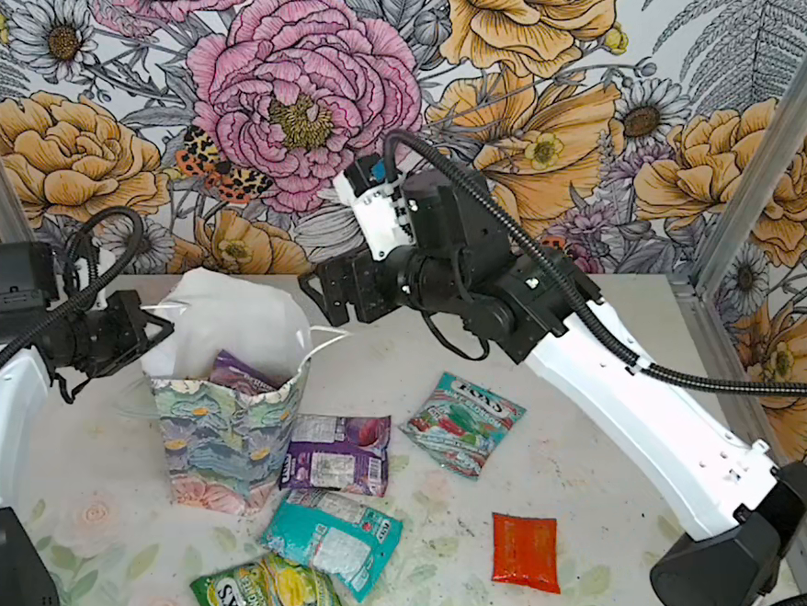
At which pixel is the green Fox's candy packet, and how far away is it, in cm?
(275, 599), 84.5 cm
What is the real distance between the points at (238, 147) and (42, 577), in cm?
74.3
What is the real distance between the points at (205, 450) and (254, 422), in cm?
11.0
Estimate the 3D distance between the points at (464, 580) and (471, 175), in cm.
57.0
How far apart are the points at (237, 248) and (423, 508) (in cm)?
56.1
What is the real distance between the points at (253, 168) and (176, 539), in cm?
56.9
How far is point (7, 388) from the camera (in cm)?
55.6
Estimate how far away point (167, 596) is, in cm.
87.9
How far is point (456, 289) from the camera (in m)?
0.545
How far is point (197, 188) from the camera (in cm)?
113.0
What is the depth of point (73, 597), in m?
0.885
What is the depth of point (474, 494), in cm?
97.4
